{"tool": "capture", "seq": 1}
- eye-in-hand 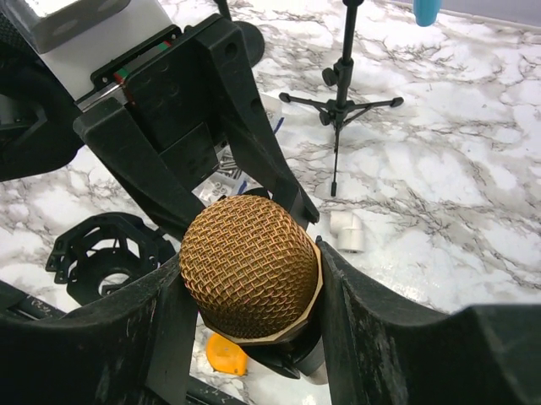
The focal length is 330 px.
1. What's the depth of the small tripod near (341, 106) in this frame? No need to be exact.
about 0.47 m
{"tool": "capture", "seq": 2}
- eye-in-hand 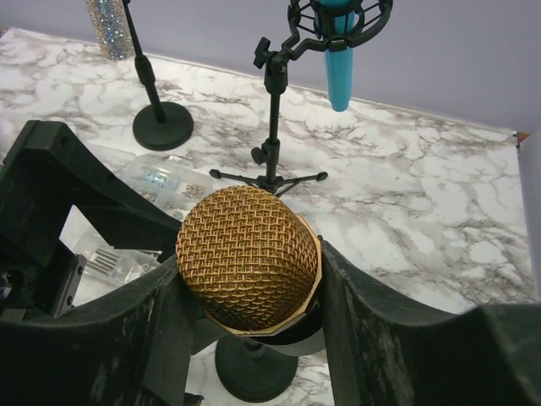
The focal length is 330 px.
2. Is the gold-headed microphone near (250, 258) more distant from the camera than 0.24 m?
no
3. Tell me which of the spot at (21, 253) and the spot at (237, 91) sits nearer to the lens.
the spot at (21, 253)
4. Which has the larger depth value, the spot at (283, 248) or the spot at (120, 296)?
the spot at (283, 248)
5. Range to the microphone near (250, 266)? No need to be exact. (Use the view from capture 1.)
about 0.11 m
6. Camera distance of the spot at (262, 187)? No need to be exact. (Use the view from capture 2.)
about 0.50 m
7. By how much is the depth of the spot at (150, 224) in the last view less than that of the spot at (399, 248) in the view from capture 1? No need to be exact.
0.26 m
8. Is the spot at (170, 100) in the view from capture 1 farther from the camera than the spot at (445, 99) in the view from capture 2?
no
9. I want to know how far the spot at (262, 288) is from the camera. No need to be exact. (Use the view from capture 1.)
about 0.11 m
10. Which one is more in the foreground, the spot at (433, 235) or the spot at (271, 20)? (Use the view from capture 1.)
the spot at (433, 235)
